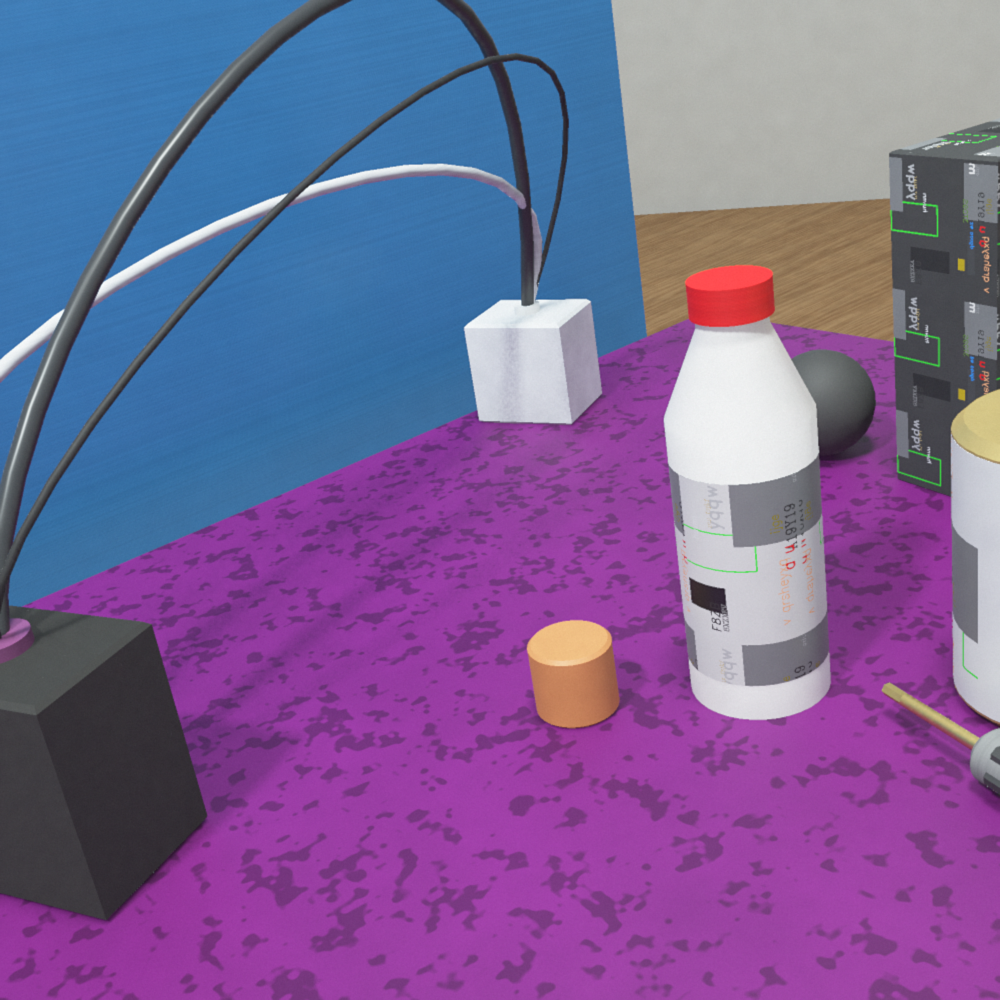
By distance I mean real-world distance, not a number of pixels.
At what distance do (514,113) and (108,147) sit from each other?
229mm

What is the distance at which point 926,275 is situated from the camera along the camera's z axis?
2.009 ft

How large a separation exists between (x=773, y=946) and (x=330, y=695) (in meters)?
0.23

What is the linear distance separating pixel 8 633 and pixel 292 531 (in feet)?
0.92

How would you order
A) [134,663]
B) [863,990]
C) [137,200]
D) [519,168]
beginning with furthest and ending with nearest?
[519,168] → [137,200] → [134,663] → [863,990]

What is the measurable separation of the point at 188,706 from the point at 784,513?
10.69 inches

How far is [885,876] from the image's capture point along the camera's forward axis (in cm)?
41.5

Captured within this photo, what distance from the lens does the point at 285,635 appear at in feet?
2.03

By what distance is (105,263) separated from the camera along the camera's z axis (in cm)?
48.1

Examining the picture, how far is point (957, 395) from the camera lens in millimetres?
621

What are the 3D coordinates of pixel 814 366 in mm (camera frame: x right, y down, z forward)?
(164, -70, 687)

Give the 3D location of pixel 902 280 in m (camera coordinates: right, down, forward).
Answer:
(0.191, -0.104, 0.626)

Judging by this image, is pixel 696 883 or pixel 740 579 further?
pixel 740 579

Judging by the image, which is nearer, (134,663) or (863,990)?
(863,990)

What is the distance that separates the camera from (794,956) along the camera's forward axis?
39.0 cm

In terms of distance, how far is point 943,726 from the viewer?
0.46 meters

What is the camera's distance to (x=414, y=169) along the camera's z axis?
683mm

